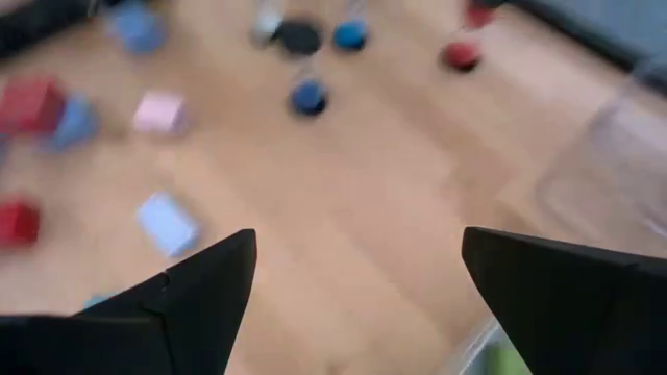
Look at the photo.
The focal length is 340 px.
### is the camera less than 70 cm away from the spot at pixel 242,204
Yes.

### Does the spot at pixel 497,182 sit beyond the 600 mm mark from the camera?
No.

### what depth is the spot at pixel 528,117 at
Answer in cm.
Approximately 37.8 cm.

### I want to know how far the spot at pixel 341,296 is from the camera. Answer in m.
Approximately 0.304 m.

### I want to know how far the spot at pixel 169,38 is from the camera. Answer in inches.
Approximately 17.3 in.

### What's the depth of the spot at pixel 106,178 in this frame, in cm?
Approximately 35.7 cm.

